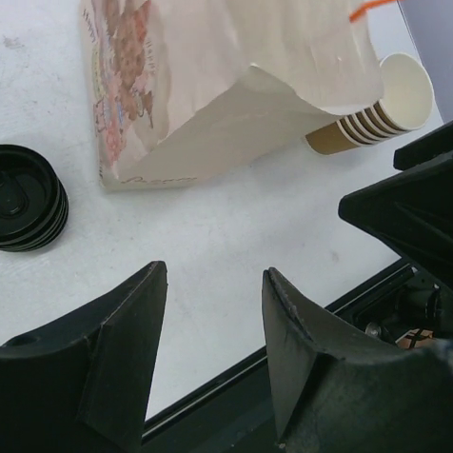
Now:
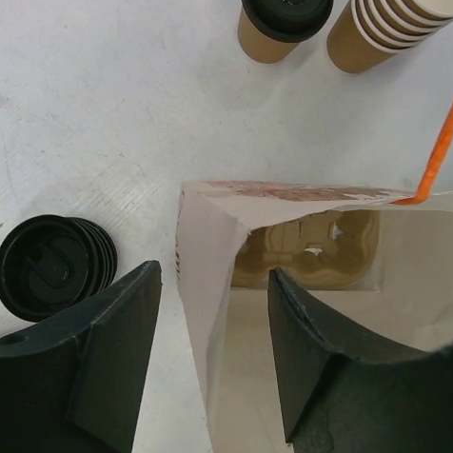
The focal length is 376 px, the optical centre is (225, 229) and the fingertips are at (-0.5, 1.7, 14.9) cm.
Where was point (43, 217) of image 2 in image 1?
[16, 147]
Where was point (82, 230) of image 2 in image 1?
[53, 175]
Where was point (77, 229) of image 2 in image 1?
[50, 172]
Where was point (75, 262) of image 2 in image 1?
[32, 202]
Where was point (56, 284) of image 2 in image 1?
[3, 213]
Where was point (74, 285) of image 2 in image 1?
[21, 221]
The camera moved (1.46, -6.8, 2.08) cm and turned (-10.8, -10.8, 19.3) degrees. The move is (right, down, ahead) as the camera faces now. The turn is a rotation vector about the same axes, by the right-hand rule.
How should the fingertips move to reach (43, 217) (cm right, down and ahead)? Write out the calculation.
Same point in image 1: (16, 147)
Lens distortion: small
Corrected for the turn = (16, 147) rotated by (10.8, 10.8, -19.3) degrees = (68, 142)
Shift in y = 142 - 217 = -75 px
Pixels from centre = 142 - 229 = -87 px
Depth = (focal length * move down - pixels from centre * move ahead) / shift = (376 * (-6.8) - (-87) * 2.08) / (-75) = (-2556.8 - (-180.96)) / (-75) = -2375.84 / (-75) = 31.7 cm
Right of the camera ~ -15.5 cm
Down from the camera ~ -1.0 cm
From the fingertips = (right, down, depth) - fingertips = (-15.5, -1.0, 31.7) - (-0.5, 1.7, 14.9) = (-15.0, -2.7, 16.8) cm
Between the fingers? no
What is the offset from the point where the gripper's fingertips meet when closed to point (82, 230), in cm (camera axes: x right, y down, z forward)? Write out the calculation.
Same point in image 1: (53, 175)
Lens distortion: small
Corrected for the turn = (53, 175) rotated by (10.8, 10.8, -19.3) degrees = (109, 155)
Shift in y = 155 - 230 = -75 px
Pixels from centre = 155 - 229 = -74 px
Depth = (focal length * move down - pixels from centre * move ahead) / shift = (376 * (-6.8) - (-74) * 2.08) / (-75) = (-2556.8 - (-153.92)) / (-75) = -2402.88 / (-75) = 32.0 cm
Right of the camera = (x - centre x) * depth / focal length = (82 - 225) * 32.0 / 376 = -12.2 cm
Down from the camera = (y - centre y) * depth / focal length = (230 - 229) * 32.0 / 376 = 0.1 cm
From the fingertips = (right, down, depth) - fingertips = (-12.2, 0.1, 32.0) - (-0.5, 1.7, 14.9) = (-11.7, -1.6, 17.1) cm
Between the fingers? no
